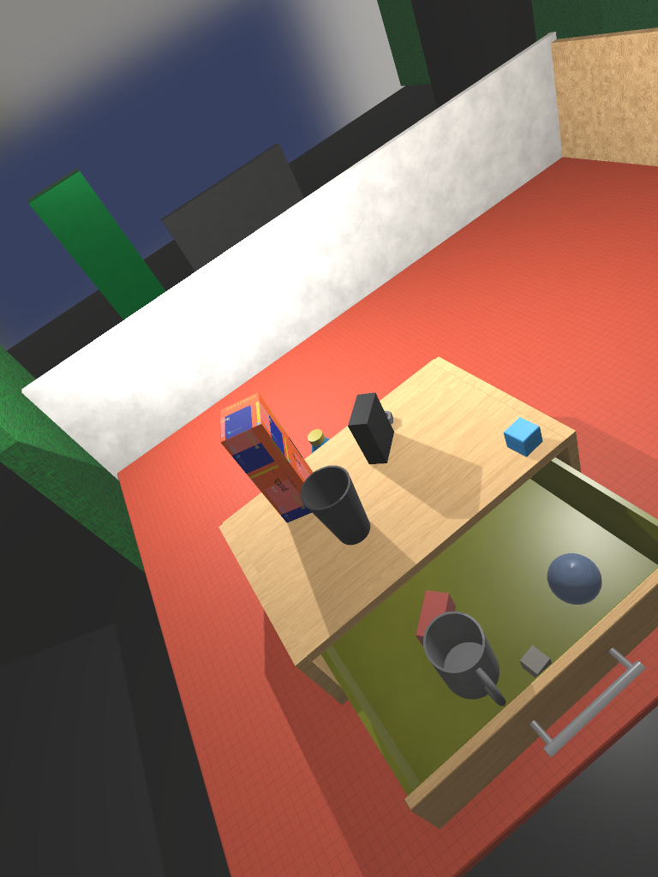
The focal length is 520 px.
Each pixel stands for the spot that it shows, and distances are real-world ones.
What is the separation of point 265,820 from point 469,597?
0.414 m

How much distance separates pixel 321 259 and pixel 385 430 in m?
0.732

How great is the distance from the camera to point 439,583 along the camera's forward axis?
31.89 inches

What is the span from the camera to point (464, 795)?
23.39 inches

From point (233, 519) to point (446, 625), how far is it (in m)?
0.389

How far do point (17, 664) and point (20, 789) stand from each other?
0.479 m

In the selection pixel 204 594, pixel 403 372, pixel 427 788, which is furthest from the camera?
pixel 403 372

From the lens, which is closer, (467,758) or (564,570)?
(467,758)

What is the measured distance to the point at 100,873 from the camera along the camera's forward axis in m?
1.343

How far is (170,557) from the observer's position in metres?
1.119

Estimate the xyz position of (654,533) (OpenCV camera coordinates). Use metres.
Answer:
(0.410, 0.120, 0.660)

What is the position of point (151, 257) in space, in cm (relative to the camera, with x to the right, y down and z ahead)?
(-157.2, -160.3, 462.8)

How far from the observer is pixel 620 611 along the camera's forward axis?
0.575 m

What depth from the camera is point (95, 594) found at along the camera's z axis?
2039mm

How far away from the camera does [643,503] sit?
0.786m

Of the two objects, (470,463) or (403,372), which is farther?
(403,372)

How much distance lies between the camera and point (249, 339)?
1.407 m
